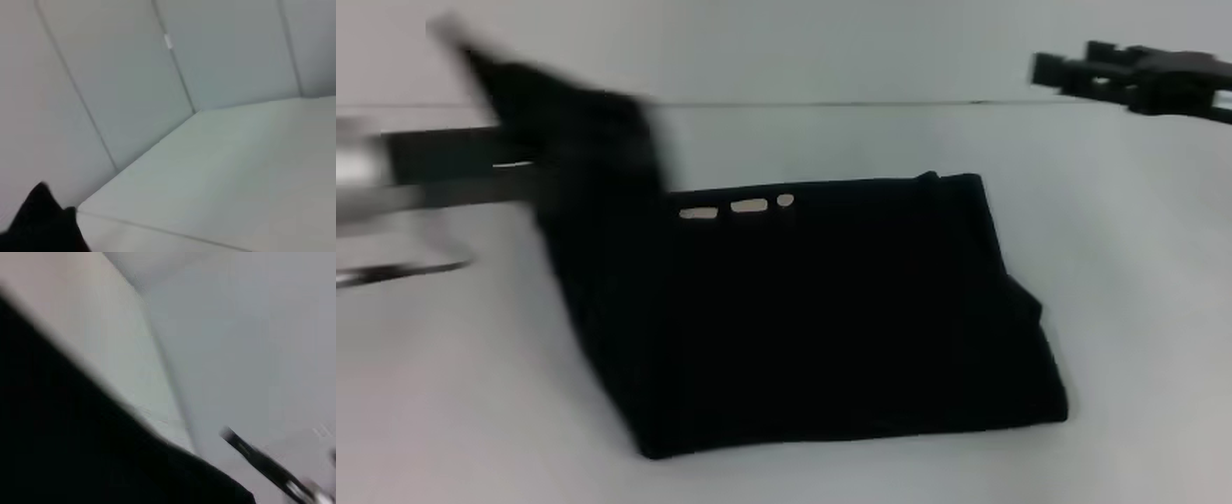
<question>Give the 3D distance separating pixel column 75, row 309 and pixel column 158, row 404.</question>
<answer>Roughly 0.311 m in a straight line.</answer>
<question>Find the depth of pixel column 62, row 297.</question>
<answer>Around 0.593 m.</answer>
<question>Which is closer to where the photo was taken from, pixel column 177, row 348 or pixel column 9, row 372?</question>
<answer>Pixel column 9, row 372 is closest.</answer>
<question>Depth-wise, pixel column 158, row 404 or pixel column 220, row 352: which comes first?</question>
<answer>Pixel column 158, row 404 is closer to the camera.</answer>
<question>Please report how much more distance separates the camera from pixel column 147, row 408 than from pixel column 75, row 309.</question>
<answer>I'd say 0.104 m.</answer>
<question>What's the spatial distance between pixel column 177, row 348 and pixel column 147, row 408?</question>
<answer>Just about 0.414 m.</answer>
